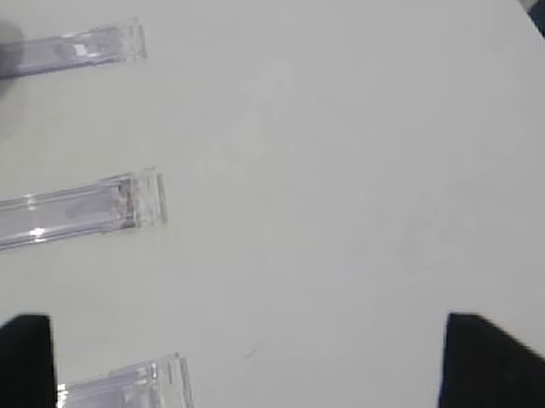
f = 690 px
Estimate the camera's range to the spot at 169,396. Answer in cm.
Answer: 33.1 cm
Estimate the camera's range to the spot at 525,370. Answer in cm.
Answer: 9.6 cm
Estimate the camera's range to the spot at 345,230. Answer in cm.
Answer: 38.9 cm
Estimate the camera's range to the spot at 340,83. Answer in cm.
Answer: 46.3 cm
